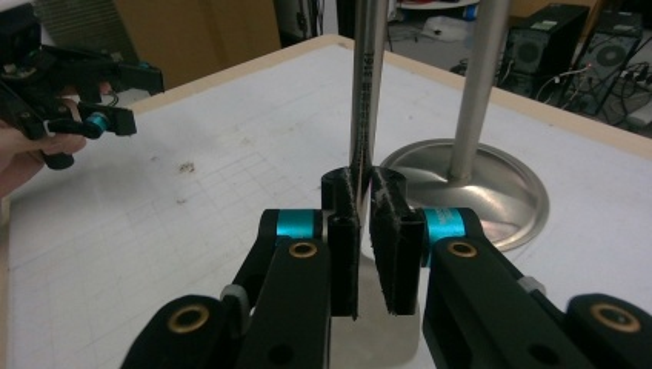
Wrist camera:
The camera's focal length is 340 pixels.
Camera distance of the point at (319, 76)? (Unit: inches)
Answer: approx. 20.3 in
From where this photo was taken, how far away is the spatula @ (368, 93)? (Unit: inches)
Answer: approx. 3.6 in
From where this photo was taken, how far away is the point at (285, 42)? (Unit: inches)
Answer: approx. 88.8 in
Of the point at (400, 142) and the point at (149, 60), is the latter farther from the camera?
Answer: yes
